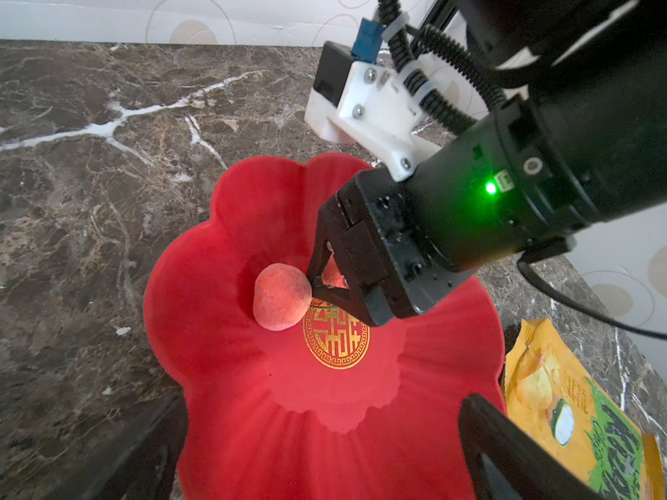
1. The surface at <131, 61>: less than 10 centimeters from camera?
No
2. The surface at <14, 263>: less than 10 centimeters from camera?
No
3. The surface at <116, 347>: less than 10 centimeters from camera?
No
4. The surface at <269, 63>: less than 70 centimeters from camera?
Yes
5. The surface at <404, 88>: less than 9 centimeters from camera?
No
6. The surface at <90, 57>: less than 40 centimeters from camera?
Yes
